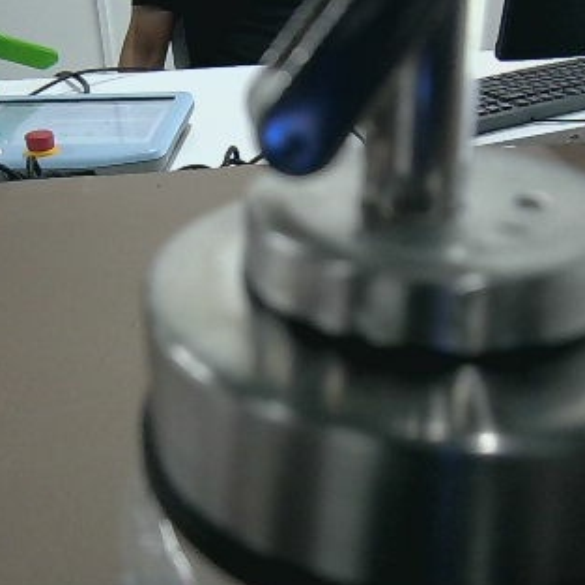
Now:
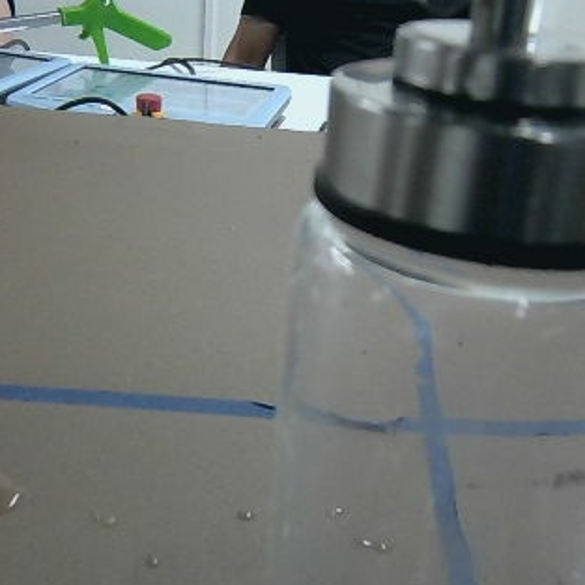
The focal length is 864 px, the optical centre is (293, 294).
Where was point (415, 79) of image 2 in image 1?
moved
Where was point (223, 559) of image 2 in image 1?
out of view
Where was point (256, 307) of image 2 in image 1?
hidden
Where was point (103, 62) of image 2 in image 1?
out of view
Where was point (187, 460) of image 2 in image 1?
out of view
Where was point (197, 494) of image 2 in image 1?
out of view
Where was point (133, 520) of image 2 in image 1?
out of view
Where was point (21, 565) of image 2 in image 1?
out of view
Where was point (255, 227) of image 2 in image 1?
hidden
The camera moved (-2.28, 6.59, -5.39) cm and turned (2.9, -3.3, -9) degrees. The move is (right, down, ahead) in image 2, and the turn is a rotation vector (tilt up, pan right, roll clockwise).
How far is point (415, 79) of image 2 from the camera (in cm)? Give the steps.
In image 1: it moved, so can't triangulate
Estimated depth: about 11.7 cm
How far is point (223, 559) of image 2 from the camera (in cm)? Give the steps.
In image 1: out of view, so can't triangulate
Estimated depth: about 26.5 cm
